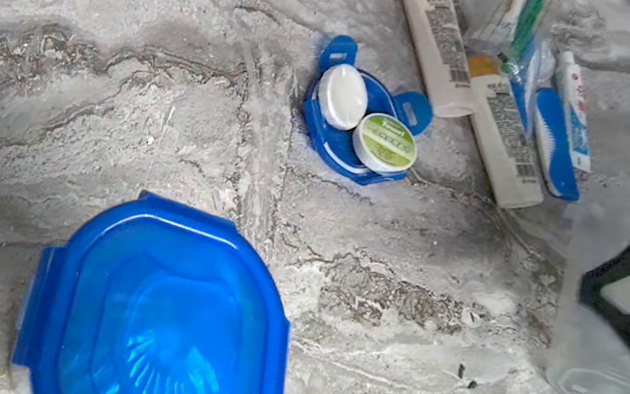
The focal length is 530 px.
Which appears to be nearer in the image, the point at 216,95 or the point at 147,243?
the point at 147,243

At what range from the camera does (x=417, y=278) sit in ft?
1.41

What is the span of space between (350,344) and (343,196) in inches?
3.79

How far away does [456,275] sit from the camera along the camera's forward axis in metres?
0.45

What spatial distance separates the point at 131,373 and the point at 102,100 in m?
0.21

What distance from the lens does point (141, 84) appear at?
335 millimetres

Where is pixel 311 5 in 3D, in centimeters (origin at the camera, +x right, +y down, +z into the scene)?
(-0.7, -14.7, 44.7)

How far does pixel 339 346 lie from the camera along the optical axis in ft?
1.23

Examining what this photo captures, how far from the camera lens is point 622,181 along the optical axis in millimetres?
611

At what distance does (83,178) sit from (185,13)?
0.15 meters

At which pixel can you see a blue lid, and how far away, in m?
(155, 346), 0.155 m

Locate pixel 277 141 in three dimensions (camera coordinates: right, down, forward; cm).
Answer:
(-3.0, -3.8, 39.0)

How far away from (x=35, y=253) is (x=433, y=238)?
29.6 centimetres

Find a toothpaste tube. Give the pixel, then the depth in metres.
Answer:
(573, 116), 0.581 metres

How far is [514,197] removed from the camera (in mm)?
487

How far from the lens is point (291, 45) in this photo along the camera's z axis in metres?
0.42

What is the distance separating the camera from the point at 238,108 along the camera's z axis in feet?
1.24

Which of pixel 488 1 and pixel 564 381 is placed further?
pixel 488 1

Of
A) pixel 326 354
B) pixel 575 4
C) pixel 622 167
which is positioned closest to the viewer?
pixel 326 354
